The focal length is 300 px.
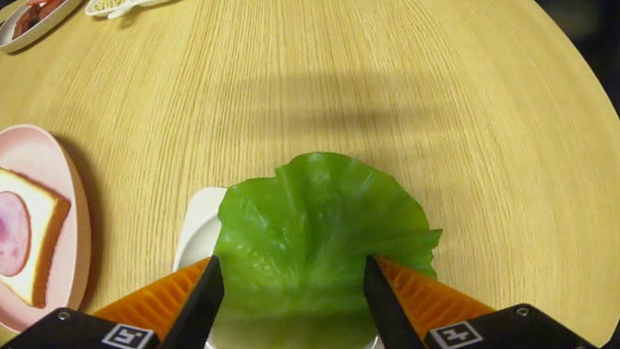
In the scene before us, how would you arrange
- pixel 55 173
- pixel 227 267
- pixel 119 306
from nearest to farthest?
pixel 119 306, pixel 227 267, pixel 55 173

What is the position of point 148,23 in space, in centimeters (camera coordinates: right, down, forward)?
(-17.6, -18.3, 25.6)

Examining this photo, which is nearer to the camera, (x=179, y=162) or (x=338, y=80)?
(x=179, y=162)

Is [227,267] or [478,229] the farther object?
[478,229]

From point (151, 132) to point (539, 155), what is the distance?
1.003 ft

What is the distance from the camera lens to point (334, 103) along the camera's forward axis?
8.41 inches

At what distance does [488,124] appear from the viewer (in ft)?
0.672

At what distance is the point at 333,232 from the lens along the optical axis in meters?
0.140

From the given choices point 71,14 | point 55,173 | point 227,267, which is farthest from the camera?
point 71,14

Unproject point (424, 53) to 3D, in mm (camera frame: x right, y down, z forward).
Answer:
(102, -118, 232)

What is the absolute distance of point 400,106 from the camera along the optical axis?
212 millimetres

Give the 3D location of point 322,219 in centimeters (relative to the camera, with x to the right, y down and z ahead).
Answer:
(0.6, 2.4, 14.1)

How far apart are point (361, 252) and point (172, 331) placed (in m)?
0.093

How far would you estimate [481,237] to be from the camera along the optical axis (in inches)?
6.90

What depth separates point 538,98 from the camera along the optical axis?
8.45 inches

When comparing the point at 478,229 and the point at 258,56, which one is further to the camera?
the point at 258,56

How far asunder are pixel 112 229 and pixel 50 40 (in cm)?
34.2

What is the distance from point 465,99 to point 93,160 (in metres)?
0.303

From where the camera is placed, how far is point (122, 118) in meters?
0.211

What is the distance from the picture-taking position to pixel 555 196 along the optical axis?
7.12 inches

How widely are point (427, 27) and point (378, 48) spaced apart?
0.069 m

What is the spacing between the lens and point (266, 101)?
0.708 ft

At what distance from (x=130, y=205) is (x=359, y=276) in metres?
0.157
